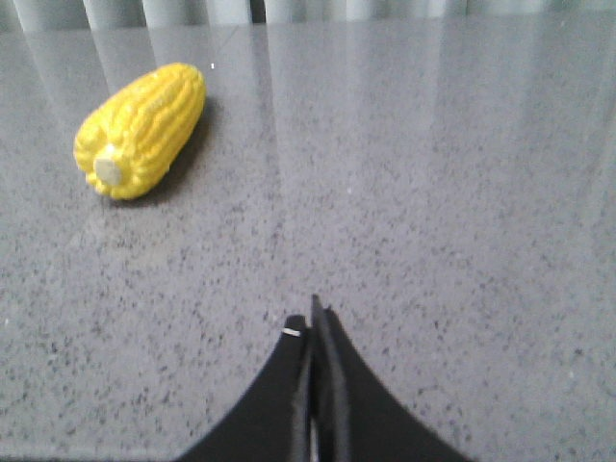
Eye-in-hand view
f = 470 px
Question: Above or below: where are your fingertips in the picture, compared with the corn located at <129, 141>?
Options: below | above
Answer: below

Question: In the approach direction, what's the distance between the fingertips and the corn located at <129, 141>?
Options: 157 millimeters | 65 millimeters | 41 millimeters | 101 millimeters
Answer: 157 millimeters

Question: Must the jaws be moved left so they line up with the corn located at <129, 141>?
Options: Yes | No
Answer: Yes

